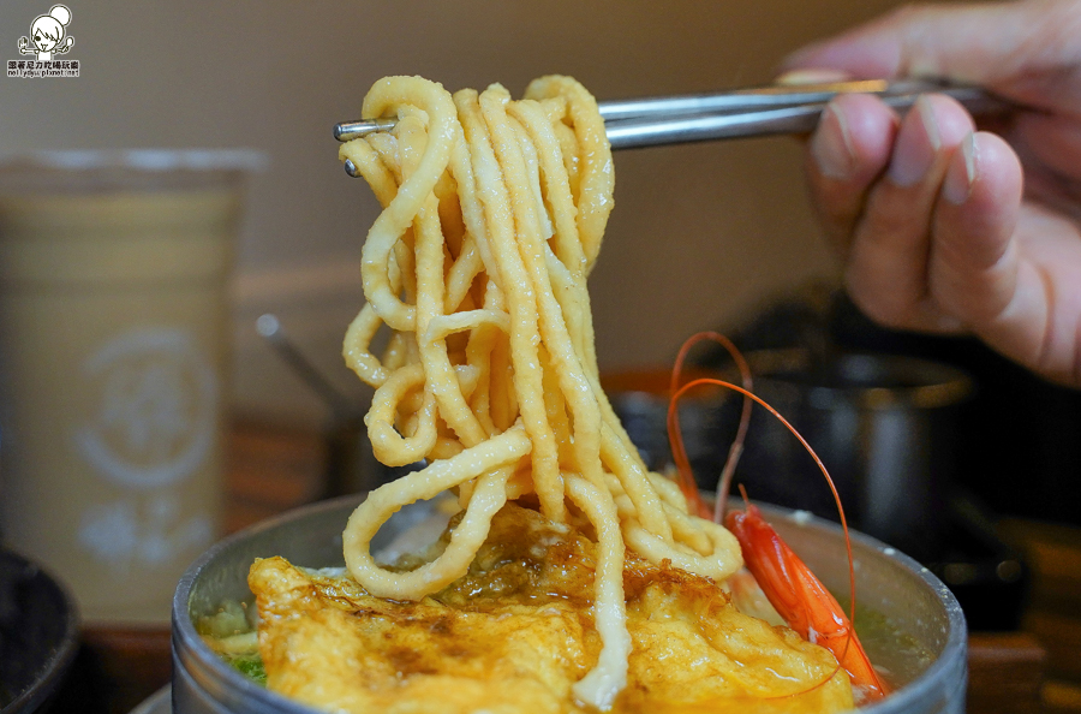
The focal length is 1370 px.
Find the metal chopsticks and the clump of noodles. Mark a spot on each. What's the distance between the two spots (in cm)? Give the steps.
Metal chopsticks: at (738, 113), depth: about 34.5 cm
Clump of noodles: at (500, 340), depth: about 29.7 cm
Gap across the image: about 8.2 cm
Depth gap = 34.5 - 29.7 = 4.8 cm
Distance = sqrt(gap across the image^2 + depth gap^2) = sqrt(8.2^2 + 4.8^2) = 9.5 cm
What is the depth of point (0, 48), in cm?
45.8
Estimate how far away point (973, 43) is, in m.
0.41
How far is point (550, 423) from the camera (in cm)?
29.3
